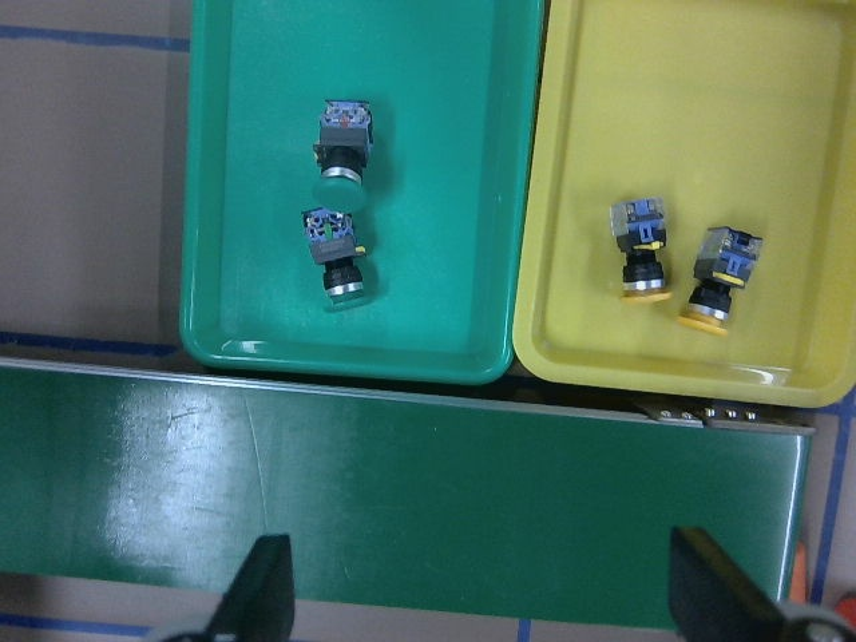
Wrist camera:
Query: In which direction and by how much should the end effector translate sideways to align with the yellow tray seen at x=712, y=106? Roughly is fine. Answer in a sentence.
Result: I'd say 8 inches to the right.
Query: The green tray seen at x=444, y=70 is the target. How far do I shift sideways and vertically to align? Roughly is fine. Answer in a sentence.
Result: Adjust 0 inches to the left and 8 inches up.
Query: How far does the hand need to go straight ahead to be even with the yellow tray seen at x=712, y=106? Roughly is fine. Tell me briefly.
Result: 13 inches in the pointing direction.
Query: Say the depth of the green tray seen at x=444, y=70. Roughly is fine. Answer in a sentence.
Result: The depth is 19 inches.
Query: Please report the up or down distance, in the wrist camera image, between the gripper's pointing line and the yellow tray seen at x=712, y=106. Roughly is fine. Tell me briefly.
Result: Target offset 7 inches up.
